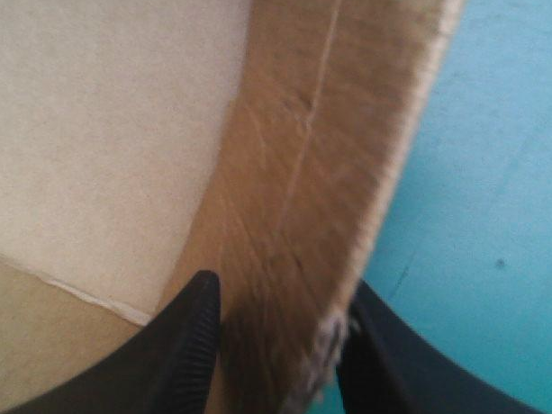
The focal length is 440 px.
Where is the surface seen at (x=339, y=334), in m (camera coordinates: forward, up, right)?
(0.098, -0.028, 0.014)

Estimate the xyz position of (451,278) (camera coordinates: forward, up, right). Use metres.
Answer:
(0.184, -0.029, 0.071)

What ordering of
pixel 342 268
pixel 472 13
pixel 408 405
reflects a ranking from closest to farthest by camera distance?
pixel 408 405 → pixel 342 268 → pixel 472 13

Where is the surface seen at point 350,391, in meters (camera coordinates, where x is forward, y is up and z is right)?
(0.103, -0.041, 0.017)

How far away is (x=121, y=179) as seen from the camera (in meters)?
0.19

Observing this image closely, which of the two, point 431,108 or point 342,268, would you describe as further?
point 431,108

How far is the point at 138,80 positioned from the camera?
0.595 ft

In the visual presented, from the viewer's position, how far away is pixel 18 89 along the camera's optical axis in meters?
0.19

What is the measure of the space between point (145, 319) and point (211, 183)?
7.6 cm

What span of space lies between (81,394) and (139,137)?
5.42 inches

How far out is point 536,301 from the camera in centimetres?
18.1

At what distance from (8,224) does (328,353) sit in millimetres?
176

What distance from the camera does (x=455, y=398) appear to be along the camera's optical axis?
6.8cm

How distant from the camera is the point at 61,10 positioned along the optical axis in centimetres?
17.8

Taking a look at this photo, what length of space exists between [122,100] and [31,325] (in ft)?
0.35

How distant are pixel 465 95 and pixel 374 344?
0.12m

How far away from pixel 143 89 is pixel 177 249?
0.232 feet

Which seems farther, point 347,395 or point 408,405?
point 347,395

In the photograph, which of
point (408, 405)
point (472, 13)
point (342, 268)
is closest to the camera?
point (408, 405)

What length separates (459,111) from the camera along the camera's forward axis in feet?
0.55

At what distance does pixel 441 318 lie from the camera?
19.0cm

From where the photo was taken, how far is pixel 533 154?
16.8 centimetres
